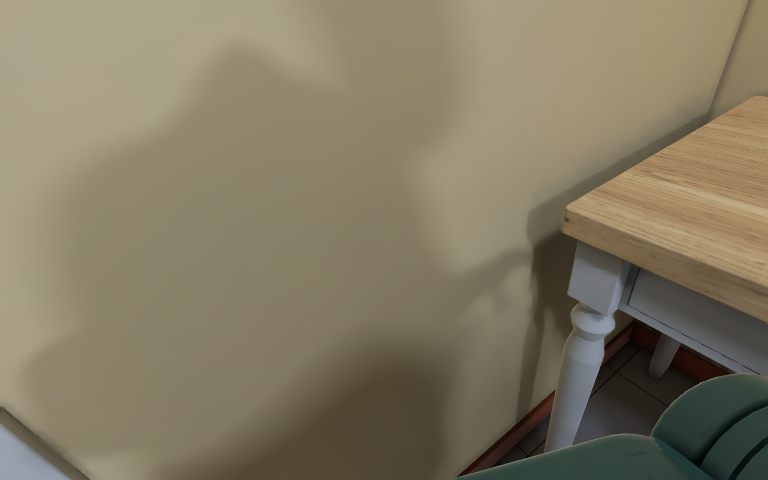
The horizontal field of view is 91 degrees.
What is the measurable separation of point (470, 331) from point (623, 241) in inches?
11.02

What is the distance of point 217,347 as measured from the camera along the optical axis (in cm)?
36.6

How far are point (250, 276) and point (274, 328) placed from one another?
7.3 cm

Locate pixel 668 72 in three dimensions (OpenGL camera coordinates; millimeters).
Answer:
(489, 288, -648)

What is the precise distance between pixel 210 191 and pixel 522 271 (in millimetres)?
521

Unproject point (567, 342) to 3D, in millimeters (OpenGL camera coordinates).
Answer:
(308, -172, -632)

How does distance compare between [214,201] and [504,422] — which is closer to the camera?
[214,201]

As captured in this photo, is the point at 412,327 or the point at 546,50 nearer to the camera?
the point at 546,50

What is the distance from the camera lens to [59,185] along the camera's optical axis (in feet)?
0.809

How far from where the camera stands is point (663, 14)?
1.853 ft

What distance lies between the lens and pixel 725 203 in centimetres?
45.5

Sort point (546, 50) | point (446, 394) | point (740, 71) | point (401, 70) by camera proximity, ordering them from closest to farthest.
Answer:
point (401, 70) < point (546, 50) < point (446, 394) < point (740, 71)

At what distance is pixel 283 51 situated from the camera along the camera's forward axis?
0.289m

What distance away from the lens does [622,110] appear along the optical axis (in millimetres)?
614

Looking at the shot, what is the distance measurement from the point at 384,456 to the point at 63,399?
0.492 m

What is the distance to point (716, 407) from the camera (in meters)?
0.117

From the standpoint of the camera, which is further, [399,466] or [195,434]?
[399,466]

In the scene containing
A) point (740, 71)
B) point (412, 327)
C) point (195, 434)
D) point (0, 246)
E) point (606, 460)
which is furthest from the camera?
point (740, 71)

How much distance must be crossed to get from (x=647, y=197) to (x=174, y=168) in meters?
0.536

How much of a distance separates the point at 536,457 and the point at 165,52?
30.1 cm

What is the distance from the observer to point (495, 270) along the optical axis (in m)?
0.598

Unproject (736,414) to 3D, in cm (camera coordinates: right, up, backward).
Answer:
(10.5, -5.2, -11.3)

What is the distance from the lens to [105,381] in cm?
31.8
